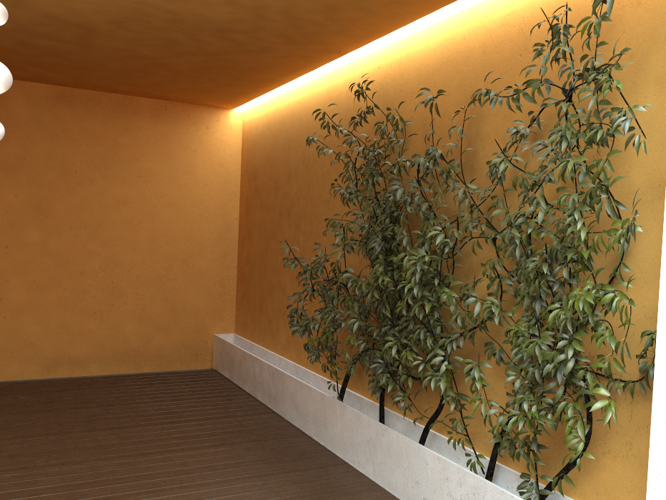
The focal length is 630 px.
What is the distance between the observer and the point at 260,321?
22.1 ft

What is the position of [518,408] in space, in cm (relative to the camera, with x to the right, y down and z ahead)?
(95, 81, 324)

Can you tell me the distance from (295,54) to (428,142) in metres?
1.50

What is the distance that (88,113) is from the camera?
664 cm

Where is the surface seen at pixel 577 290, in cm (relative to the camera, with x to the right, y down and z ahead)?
(95, 15, 244)

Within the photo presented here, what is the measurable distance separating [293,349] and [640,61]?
4020 millimetres

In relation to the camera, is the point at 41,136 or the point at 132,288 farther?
the point at 132,288

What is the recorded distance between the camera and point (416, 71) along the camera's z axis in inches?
168

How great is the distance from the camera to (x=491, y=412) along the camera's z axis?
118 inches

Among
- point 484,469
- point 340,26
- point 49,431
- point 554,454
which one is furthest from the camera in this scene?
point 49,431

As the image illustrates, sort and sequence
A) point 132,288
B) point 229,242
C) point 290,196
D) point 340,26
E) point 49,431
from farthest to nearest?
point 229,242, point 132,288, point 290,196, point 49,431, point 340,26

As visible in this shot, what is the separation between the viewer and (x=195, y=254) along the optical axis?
7211mm

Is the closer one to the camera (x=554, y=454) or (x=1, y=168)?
(x=554, y=454)

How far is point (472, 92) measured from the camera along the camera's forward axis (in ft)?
12.3

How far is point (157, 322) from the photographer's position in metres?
7.05

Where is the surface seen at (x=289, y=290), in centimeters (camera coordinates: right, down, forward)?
(-41, 39, 606)

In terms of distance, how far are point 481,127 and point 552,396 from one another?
5.08 feet

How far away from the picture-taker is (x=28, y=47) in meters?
5.12

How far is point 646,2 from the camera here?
2.74m

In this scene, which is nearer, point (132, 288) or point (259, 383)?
point (259, 383)

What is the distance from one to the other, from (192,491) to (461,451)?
64.6 inches

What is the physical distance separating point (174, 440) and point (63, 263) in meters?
2.75

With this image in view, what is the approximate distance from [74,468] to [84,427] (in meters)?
0.89
